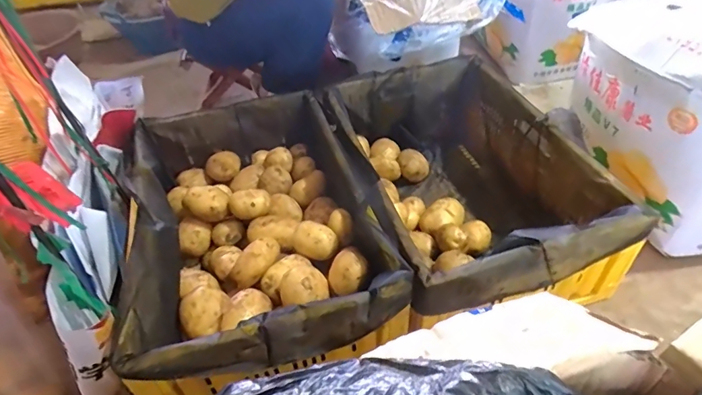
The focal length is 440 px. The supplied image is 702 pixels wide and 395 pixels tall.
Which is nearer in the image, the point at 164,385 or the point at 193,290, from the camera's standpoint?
the point at 164,385

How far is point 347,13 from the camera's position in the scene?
1.128 meters

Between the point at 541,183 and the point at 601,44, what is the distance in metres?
0.303

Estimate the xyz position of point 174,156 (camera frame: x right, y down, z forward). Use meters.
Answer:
(-0.386, -0.089, 0.972)

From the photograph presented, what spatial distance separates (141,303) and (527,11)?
1.182 meters

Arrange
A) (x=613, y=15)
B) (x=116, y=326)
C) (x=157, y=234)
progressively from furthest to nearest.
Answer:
(x=613, y=15), (x=157, y=234), (x=116, y=326)

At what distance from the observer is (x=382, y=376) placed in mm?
438

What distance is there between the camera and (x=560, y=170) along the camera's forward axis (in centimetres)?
86.1

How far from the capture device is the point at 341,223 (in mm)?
761

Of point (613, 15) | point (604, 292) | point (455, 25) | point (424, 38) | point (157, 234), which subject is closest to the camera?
point (157, 234)

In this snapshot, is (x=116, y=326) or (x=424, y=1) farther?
(x=424, y=1)

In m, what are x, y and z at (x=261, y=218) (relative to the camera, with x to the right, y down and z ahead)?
(-0.170, 0.040, 0.837)

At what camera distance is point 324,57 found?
3.883ft

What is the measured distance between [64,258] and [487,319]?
53.6cm

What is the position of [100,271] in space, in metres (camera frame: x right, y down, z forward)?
(-0.395, 0.117, 0.700)

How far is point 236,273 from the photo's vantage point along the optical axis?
715 mm

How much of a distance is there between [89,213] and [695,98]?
3.133 ft

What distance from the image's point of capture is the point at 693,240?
832 millimetres

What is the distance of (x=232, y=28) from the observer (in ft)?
3.674

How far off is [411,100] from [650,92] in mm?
470

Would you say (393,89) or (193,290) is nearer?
(193,290)

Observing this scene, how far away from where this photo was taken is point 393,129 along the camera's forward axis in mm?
1097

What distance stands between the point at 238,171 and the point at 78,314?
425 millimetres
